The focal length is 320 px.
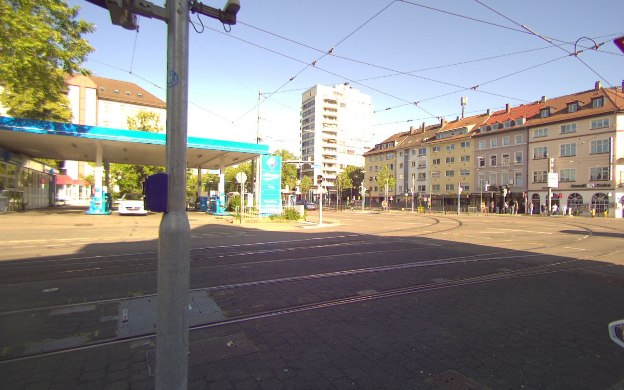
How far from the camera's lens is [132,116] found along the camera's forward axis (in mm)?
50927

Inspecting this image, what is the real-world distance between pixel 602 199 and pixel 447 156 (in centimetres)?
2650

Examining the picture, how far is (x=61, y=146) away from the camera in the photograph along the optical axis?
77.6ft

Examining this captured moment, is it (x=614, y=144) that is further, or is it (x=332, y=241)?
(x=614, y=144)

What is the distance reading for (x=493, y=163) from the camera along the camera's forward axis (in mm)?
59888

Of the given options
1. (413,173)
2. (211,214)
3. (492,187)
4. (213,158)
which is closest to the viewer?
(211,214)

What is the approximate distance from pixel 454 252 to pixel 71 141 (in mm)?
24331

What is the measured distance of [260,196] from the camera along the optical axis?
1968 cm

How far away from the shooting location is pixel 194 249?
27.0 ft

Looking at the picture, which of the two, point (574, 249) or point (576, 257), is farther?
point (574, 249)

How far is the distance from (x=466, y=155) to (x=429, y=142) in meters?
9.62

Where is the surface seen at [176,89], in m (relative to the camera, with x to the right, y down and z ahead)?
(-0.71, -0.54, 1.65)

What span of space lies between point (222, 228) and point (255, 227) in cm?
161

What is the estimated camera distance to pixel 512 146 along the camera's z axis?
57013 millimetres

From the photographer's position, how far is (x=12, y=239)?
11040 mm

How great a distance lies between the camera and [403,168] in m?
78.9

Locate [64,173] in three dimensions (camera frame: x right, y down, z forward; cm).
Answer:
(-3572, -335, 4570)

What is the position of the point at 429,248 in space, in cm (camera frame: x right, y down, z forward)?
(319, 136, 888)

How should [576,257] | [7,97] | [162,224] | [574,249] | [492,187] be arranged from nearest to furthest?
[576,257] → [574,249] → [162,224] → [7,97] → [492,187]

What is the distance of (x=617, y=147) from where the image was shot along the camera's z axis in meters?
44.7

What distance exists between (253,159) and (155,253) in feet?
88.2

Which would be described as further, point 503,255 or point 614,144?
point 614,144

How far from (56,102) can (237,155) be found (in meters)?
35.2
